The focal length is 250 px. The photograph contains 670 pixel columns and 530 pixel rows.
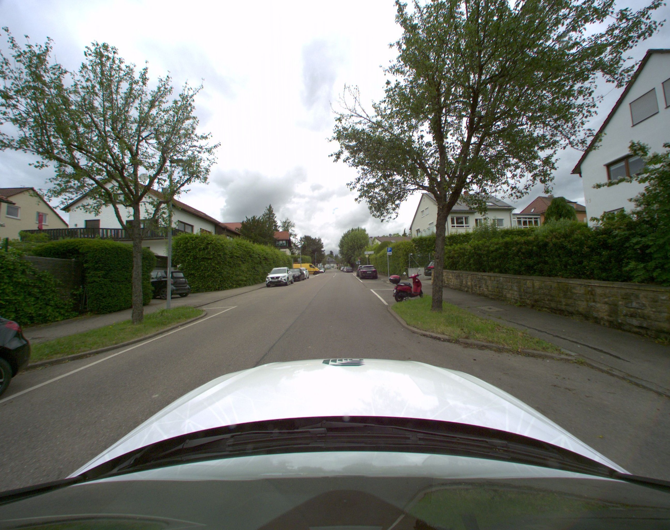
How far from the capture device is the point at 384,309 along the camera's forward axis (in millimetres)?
8855

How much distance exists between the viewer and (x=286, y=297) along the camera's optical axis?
1197cm

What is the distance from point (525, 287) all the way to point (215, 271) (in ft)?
59.2

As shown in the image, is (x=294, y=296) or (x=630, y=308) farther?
(x=294, y=296)

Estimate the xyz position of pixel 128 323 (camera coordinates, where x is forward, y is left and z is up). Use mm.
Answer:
(7221, 6091, -1708)

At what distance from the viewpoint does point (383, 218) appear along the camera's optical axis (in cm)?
933

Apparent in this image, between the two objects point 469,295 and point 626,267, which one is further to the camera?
point 469,295

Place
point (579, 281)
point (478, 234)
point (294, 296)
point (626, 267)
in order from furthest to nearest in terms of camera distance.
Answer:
point (478, 234) > point (294, 296) > point (579, 281) > point (626, 267)

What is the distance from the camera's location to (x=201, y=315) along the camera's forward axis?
339 inches

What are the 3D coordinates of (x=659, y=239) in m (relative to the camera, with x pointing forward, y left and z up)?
(4.48, -5.71, 0.42)

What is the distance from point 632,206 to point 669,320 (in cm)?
254

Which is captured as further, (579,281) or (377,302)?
(377,302)

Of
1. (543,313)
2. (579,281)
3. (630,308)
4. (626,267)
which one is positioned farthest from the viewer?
(543,313)

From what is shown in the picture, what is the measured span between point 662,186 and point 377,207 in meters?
6.94

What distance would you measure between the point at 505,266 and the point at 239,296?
13006mm

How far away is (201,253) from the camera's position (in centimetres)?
1786

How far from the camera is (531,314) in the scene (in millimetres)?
6647

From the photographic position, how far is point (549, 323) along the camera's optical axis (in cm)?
570

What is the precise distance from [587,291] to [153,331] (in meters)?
10.5

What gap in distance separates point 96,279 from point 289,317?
7.45m

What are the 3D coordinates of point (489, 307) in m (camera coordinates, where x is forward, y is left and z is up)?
(7.96, -4.77, -1.37)

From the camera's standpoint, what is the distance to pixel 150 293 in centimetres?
1141

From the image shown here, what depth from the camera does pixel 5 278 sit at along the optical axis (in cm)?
690
